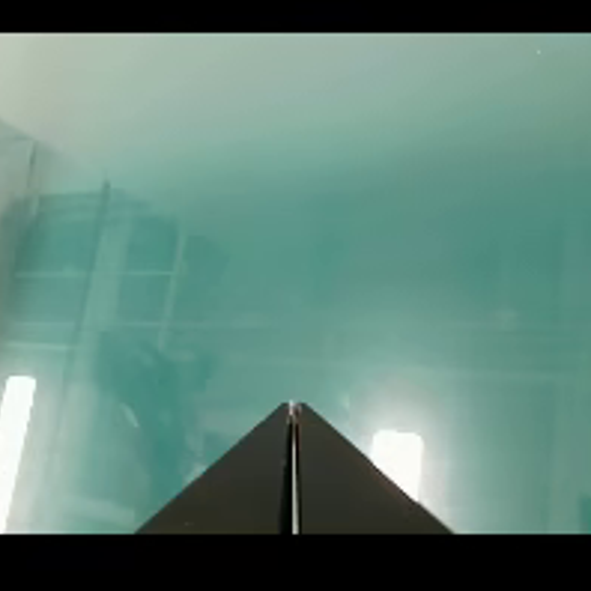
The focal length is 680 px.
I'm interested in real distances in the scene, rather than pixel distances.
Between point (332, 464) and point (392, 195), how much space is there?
0.330 m

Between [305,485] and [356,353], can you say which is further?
[356,353]

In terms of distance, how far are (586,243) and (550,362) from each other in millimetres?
67

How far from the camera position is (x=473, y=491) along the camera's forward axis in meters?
0.364

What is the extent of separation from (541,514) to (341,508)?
0.901 feet

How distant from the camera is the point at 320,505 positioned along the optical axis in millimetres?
116

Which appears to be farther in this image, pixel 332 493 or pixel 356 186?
pixel 356 186

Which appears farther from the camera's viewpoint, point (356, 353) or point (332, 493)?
point (356, 353)

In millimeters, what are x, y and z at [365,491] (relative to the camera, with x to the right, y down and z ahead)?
(12, 33, 116)

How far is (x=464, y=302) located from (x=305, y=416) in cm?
26.1

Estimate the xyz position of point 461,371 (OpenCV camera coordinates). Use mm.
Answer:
(92, 42, 384)

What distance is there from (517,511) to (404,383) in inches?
3.51

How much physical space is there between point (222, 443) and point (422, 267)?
0.169 m

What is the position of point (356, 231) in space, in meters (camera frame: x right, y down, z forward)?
(0.039, -0.041, 0.443)

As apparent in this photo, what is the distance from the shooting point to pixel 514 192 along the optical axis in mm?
402

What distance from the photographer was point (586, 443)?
348mm

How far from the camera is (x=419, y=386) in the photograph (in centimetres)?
39.1

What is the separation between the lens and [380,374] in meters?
0.403

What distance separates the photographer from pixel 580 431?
0.351m

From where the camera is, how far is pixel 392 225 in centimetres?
43.3

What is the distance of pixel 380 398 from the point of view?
0.399 m
